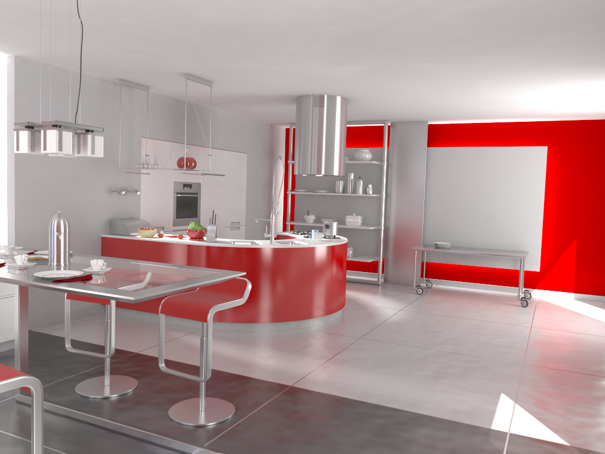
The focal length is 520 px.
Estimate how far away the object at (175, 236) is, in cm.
592.2
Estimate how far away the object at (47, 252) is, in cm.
316.2
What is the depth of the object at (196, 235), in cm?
561.9
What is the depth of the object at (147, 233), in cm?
578.6
